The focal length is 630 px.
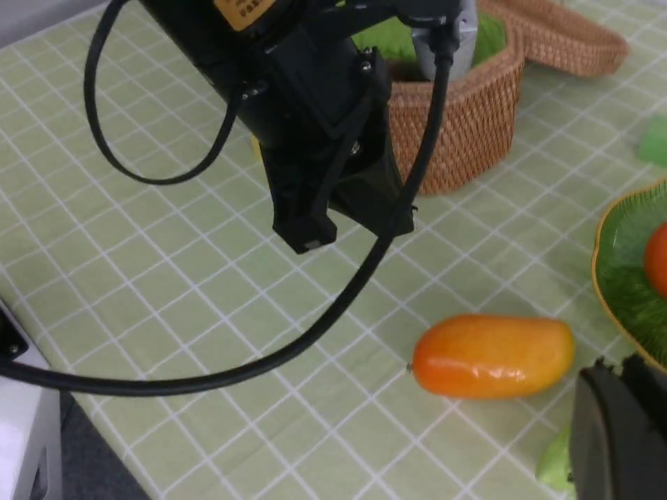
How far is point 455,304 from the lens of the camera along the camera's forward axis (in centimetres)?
53.2

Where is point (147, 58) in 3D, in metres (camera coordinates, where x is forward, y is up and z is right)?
(0.847, 0.250, -0.242)

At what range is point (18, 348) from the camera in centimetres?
55.5

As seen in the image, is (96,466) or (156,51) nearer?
(156,51)

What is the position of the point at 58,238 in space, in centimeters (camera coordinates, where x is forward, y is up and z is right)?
(64.1, 1.1, -26.9)

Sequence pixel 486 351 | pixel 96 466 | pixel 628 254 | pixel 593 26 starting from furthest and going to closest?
pixel 96 466
pixel 593 26
pixel 628 254
pixel 486 351

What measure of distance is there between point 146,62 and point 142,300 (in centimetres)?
39.8

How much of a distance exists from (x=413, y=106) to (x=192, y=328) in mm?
266

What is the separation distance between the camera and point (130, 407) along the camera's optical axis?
50.6cm

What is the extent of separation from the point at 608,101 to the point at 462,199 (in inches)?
8.87

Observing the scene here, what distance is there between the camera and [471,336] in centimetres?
44.0

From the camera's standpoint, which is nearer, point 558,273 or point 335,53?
point 335,53

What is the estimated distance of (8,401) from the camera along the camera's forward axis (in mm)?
531

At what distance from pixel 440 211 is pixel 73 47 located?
583 millimetres

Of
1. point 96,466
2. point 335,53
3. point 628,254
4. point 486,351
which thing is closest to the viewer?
point 335,53

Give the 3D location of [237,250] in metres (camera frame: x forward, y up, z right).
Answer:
(0.603, 0.000, -0.090)

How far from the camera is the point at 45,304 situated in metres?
0.586

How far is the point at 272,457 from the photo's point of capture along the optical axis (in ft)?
1.519

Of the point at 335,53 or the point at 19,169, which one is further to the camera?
the point at 19,169

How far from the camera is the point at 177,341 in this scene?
21.32 inches

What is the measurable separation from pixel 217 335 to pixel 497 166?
32.5 centimetres

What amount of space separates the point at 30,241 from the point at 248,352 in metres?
0.272

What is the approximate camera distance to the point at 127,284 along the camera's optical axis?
591 mm
